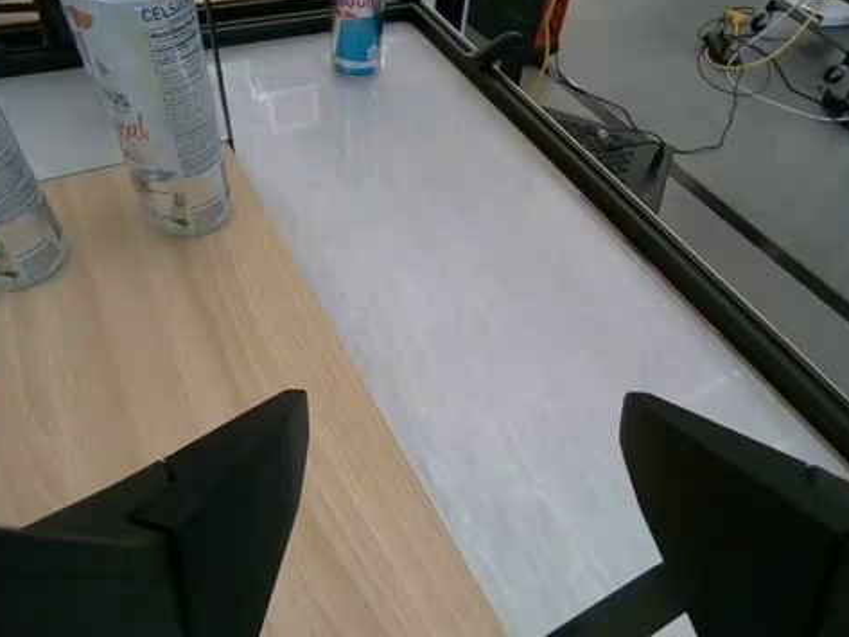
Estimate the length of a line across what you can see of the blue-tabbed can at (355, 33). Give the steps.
Actual size: about 4.9 cm
Endpoints: (333, 33), (381, 34)
Size in the image = sqrt((381 - 333)^2 + (34 - 33)^2) = 48 px
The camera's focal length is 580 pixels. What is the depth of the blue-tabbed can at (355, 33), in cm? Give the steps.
Depth = focal length * actual size / size in the image = 580 * 4.9 / 48 = 59.2 cm
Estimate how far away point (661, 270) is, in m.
0.476
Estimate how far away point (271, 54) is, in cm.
66.3
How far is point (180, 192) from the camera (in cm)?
35.1
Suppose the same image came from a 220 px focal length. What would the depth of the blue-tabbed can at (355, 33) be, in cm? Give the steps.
Depth = focal length * actual size / size in the image = 220 * 4.9 / 48 = 22.5 cm
